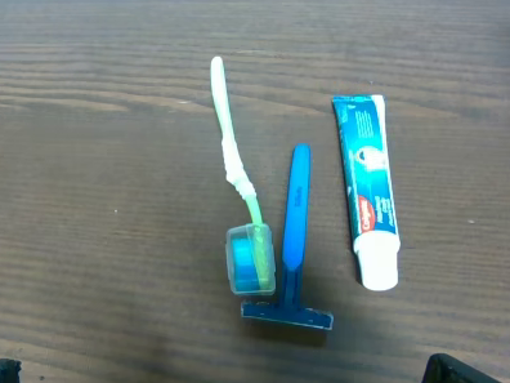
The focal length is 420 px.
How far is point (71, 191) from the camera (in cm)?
25.3
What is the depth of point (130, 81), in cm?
30.8
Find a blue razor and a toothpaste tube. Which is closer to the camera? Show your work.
Blue razor: at (285, 312), depth ~ 19.5 cm
Toothpaste tube: at (359, 108), depth ~ 25.5 cm
Comparison: 19.5 < 25.5
Closer: blue razor
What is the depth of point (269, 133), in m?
0.270
